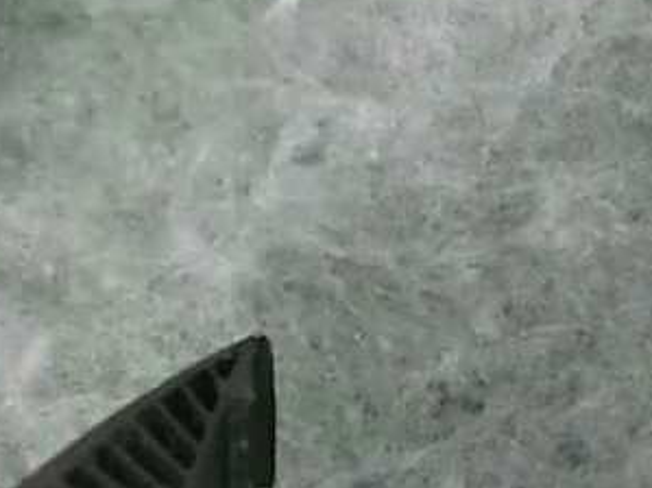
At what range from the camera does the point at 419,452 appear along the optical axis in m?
0.156

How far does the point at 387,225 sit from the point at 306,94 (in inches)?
0.97

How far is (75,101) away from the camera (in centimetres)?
15.5

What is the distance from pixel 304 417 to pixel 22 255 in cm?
5.0

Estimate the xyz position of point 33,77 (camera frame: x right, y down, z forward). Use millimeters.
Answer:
(-46, -26, 154)

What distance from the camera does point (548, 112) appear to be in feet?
0.527

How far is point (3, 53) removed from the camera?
15.4cm

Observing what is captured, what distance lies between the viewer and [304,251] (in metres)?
0.156

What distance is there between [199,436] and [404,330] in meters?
0.052

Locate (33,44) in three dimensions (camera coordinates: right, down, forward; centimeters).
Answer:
(-4.6, -3.2, 15.5)

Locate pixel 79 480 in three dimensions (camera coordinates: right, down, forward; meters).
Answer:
(-0.025, 0.024, 0.100)

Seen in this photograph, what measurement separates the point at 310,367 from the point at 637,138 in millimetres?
65

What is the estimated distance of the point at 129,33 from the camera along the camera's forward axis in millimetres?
156

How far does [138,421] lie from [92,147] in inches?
2.38

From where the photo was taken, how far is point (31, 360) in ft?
0.498

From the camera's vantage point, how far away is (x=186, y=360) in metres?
0.154

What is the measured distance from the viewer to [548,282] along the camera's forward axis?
0.159m
